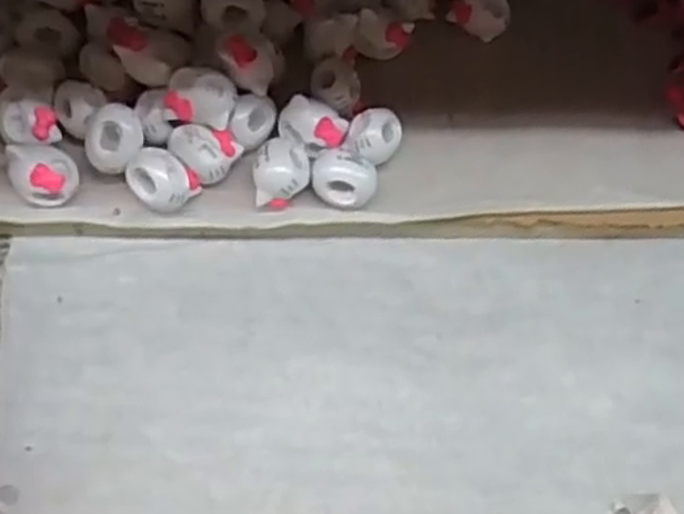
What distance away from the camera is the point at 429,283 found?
0.336 m

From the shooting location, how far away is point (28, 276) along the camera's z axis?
0.326 meters

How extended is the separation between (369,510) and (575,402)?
89mm

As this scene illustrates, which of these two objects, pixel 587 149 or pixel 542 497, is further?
pixel 587 149

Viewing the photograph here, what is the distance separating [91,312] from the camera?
1.050ft

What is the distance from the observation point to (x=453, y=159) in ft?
1.158

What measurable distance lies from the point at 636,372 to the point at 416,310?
8.9 cm

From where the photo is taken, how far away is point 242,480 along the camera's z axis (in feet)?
0.964

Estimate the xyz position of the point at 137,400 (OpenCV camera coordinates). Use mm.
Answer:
(-74, 52, 306)

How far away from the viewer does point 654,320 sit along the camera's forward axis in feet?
1.109

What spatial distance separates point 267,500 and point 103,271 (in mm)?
110

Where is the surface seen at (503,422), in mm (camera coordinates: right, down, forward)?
(60, 61, 311)

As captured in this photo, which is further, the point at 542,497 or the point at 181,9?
the point at 181,9

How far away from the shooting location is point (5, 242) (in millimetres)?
340

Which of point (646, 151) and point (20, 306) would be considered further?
point (646, 151)

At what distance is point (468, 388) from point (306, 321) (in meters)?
0.067

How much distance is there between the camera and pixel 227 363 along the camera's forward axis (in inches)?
12.36

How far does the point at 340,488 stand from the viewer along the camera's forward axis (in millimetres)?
295

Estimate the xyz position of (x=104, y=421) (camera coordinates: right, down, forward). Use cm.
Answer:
(-8.5, 5.8, 30.2)

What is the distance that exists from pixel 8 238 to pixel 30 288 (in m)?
0.030

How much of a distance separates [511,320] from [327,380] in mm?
77
